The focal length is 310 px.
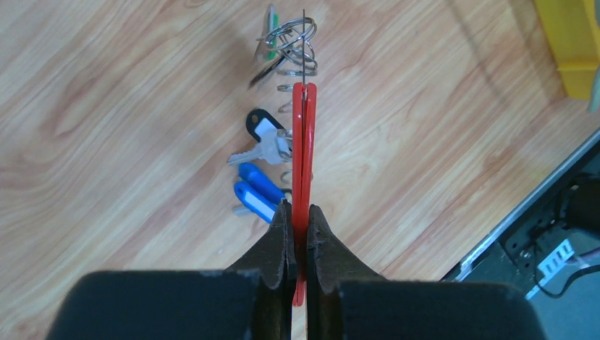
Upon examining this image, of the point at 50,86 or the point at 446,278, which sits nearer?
the point at 50,86

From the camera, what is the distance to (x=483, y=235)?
345 millimetres

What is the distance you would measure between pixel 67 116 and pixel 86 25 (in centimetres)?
6.1

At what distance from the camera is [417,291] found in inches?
1.28

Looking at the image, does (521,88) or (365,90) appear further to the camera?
(521,88)

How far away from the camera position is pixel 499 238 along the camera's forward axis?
34.9 centimetres

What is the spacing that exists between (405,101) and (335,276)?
0.772ft

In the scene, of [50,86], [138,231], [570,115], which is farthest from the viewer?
[570,115]

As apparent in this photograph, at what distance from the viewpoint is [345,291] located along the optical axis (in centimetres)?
3.4

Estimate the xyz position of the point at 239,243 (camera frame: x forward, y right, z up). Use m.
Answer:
(0.271, -0.052, -0.064)

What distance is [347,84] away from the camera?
257 mm

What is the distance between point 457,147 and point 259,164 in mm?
193

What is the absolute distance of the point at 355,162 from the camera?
0.278 meters

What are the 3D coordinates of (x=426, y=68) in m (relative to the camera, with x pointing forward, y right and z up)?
(0.271, 0.110, 0.088)

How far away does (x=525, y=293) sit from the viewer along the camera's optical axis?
383 mm

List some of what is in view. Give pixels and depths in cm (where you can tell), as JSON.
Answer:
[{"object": "black plastic tag", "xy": [254, 117], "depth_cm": 24.4}, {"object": "keyring", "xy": [294, 40]}, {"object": "blue plastic tags", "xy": [255, 195], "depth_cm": 25.2}]

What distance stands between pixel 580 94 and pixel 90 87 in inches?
16.94

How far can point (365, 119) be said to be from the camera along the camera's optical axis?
269 millimetres
